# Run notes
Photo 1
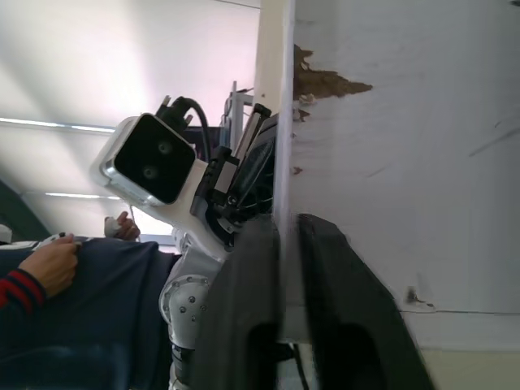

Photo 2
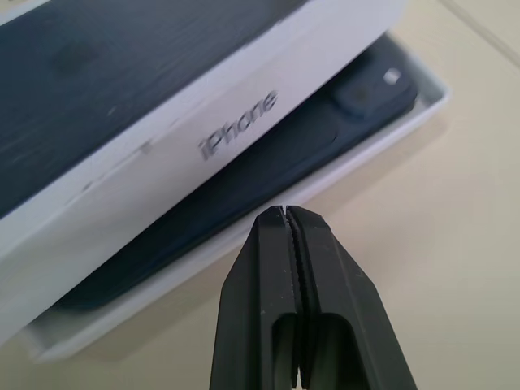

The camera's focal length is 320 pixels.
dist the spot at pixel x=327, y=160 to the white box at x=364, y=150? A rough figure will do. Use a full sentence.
The Euclidean distance from the spot at pixel x=327, y=160 to the white box at x=364, y=150 measures 2 cm.
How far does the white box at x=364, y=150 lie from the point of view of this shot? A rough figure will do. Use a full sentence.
Measured from the camera, the white box at x=364, y=150 is 14 cm away.
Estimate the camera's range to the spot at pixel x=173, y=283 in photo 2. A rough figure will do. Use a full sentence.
The spot at pixel x=173, y=283 in photo 2 lies at roughly 12 cm from the camera.
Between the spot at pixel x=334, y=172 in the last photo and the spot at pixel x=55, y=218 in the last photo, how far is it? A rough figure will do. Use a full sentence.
Taking depth into account, the spot at pixel x=55, y=218 in the last photo and the spot at pixel x=334, y=172 in the last photo are 10 cm apart.
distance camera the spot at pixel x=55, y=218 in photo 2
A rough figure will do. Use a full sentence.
In camera coordinates, the spot at pixel x=55, y=218 in photo 2 has a depth of 7 cm.
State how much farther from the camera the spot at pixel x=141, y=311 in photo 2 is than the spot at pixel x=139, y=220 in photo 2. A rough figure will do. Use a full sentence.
The camera's distance to the spot at pixel x=141, y=311 in photo 2 is greater than its distance to the spot at pixel x=139, y=220 in photo 2 by 3 cm.
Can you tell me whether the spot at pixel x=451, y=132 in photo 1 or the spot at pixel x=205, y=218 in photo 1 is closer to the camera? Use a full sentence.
Of the spot at pixel x=451, y=132 in photo 1 and the spot at pixel x=205, y=218 in photo 1, the shallower in depth is the spot at pixel x=451, y=132 in photo 1.
